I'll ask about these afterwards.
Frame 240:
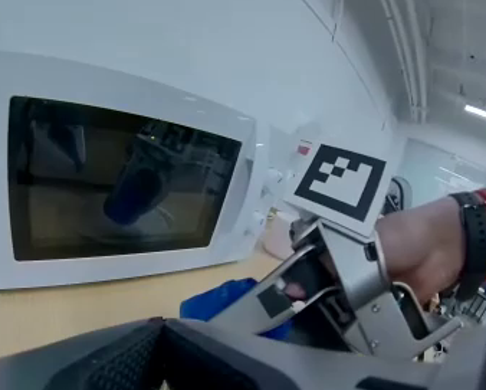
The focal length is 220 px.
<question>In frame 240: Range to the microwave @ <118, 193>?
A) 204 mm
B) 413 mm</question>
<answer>A)</answer>
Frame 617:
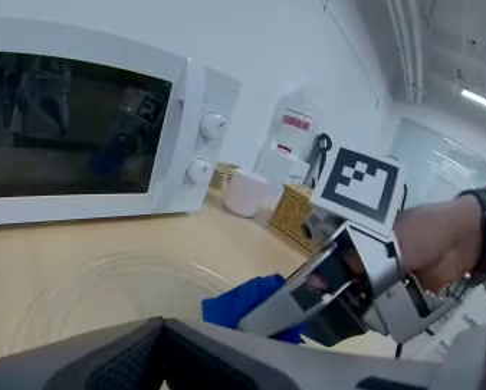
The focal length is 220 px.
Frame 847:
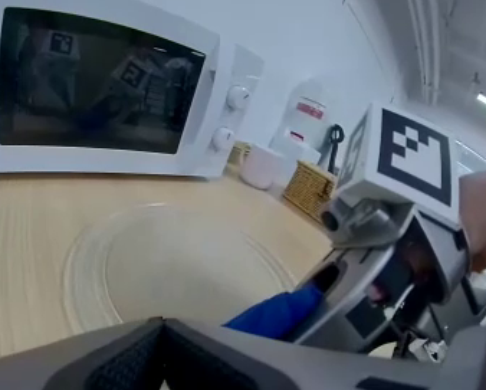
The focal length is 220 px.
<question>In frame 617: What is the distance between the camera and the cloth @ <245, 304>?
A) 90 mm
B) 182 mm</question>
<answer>B)</answer>
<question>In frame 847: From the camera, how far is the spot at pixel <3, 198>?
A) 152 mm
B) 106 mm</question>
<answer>A)</answer>
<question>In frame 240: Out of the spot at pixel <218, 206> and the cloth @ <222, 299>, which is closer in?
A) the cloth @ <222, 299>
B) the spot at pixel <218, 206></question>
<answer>A)</answer>
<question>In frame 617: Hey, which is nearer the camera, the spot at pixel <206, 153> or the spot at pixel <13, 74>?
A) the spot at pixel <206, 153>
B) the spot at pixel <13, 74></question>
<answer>B)</answer>
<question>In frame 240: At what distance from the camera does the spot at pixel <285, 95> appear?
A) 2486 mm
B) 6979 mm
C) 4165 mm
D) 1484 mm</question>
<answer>D)</answer>
